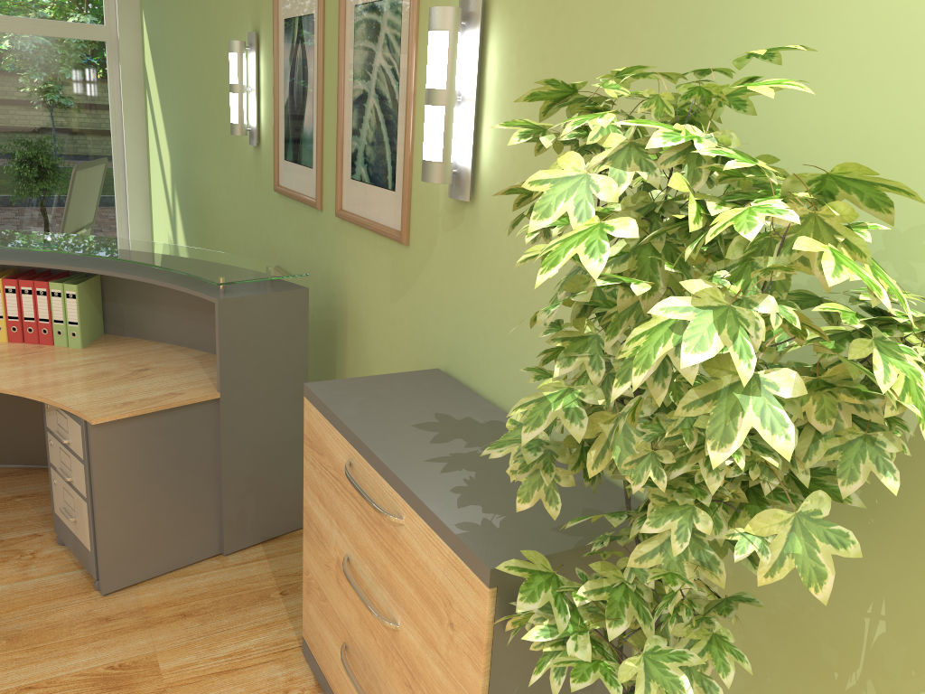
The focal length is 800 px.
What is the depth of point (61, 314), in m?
3.502
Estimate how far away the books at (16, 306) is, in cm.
354.6
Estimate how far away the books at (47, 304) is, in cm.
354.1
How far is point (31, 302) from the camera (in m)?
3.514
